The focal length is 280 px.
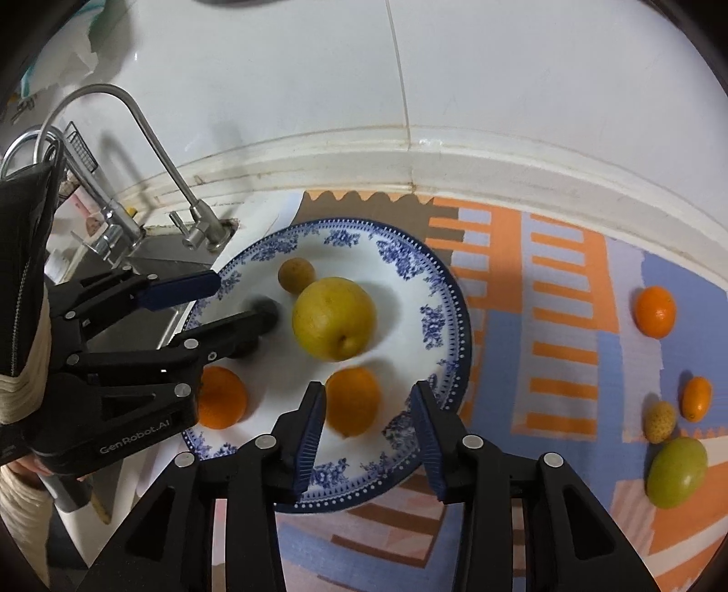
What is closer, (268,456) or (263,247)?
(268,456)

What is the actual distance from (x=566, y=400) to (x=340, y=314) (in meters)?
0.145

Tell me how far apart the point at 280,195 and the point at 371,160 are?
119 millimetres

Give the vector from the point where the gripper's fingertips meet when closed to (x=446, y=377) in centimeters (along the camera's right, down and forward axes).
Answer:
(4.1, -0.2, 1.7)

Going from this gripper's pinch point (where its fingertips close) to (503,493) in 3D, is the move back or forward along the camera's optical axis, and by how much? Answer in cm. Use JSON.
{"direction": "back", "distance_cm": 7.8}

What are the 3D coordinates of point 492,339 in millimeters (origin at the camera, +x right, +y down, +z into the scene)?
(78, 16, 164)

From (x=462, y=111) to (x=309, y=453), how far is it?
26.0cm

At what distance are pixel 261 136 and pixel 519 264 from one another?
298mm

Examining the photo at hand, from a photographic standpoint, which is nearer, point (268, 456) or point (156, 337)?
point (268, 456)

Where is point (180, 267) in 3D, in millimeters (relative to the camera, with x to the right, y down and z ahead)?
(-242, -60, 301)

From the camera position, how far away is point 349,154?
0.246m

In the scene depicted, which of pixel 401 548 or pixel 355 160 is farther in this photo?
pixel 355 160

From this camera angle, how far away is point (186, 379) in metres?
0.098

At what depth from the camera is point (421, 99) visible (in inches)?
7.33

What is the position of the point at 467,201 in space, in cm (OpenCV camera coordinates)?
(8.8, -9.9, 22.4)

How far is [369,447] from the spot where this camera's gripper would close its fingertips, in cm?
3.5

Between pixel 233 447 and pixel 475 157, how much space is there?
0.292 m

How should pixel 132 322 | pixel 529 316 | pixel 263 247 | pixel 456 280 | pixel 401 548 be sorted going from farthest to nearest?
pixel 132 322 > pixel 263 247 > pixel 456 280 > pixel 529 316 > pixel 401 548

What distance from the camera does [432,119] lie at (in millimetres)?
201

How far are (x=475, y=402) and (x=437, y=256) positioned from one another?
100 millimetres

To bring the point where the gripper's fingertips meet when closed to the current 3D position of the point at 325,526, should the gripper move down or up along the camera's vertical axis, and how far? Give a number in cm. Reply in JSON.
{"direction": "down", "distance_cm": 8.3}

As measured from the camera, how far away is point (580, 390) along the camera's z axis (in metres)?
0.134

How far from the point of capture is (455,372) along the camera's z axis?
0.477ft

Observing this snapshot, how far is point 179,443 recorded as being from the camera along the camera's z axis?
161mm

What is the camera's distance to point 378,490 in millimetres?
119

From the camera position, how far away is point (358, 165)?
25.4 cm

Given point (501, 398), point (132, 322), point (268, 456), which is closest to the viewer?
point (268, 456)
